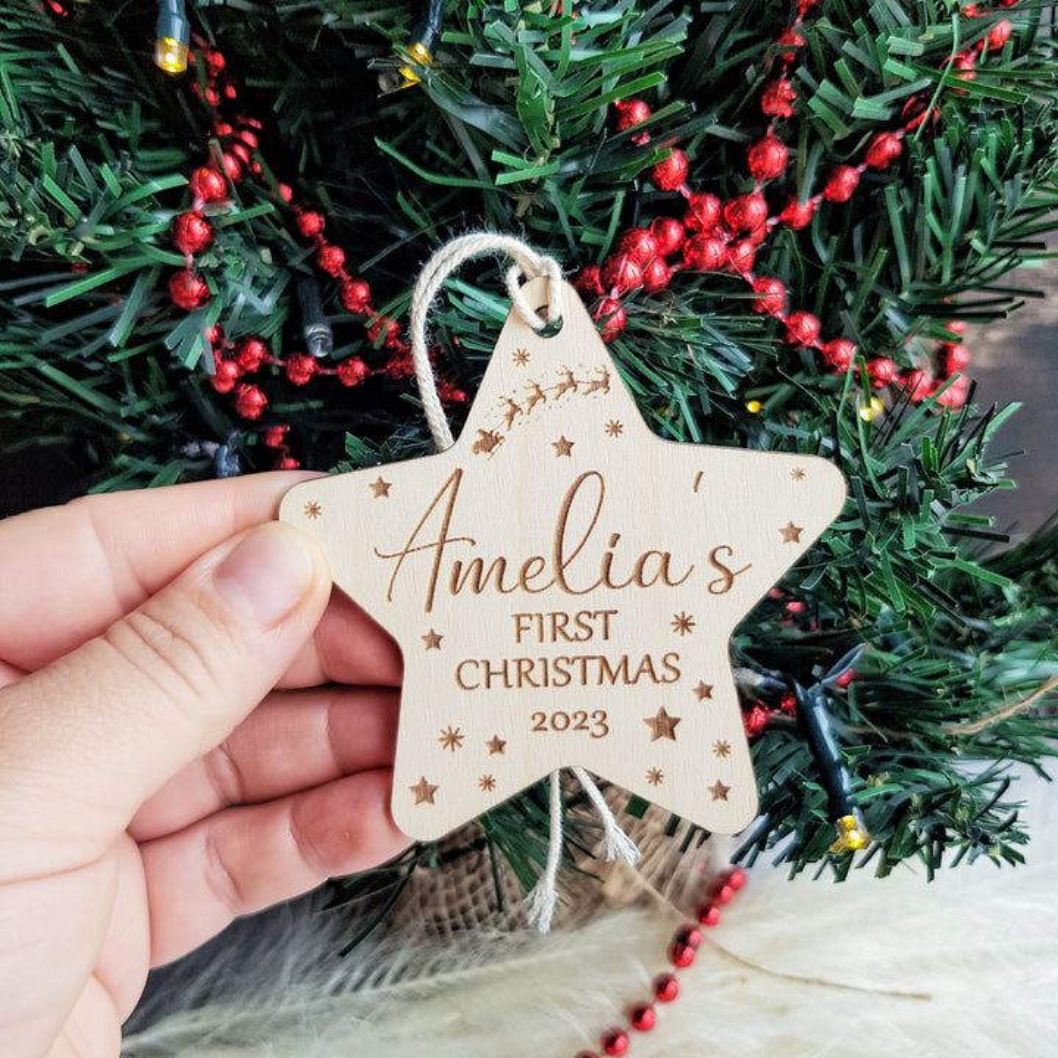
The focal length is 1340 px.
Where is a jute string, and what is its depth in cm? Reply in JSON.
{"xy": [445, 438], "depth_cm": 22.0}
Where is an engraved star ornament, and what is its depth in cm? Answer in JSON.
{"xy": [567, 588], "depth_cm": 21.9}
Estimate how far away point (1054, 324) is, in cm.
29.4
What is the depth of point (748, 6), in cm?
21.0
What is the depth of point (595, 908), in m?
0.29
